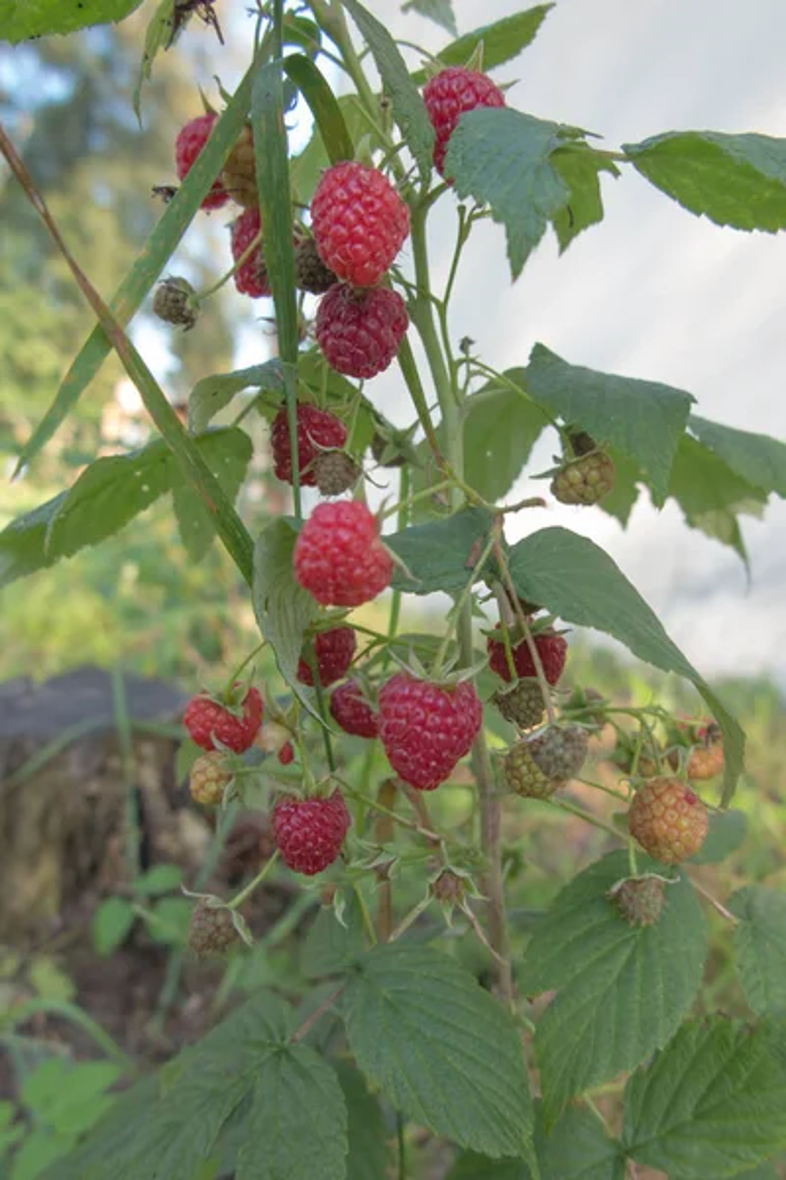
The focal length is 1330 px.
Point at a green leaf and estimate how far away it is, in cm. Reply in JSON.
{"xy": [148, 264], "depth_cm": 25.2}
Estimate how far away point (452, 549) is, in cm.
25.8
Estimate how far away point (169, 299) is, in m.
0.287
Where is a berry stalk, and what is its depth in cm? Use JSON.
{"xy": [464, 616], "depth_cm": 27.8}
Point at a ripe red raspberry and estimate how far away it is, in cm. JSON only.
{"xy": [358, 223], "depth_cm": 24.3}
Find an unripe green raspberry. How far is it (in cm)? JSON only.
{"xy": [547, 762], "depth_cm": 26.3}
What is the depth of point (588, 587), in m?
0.251
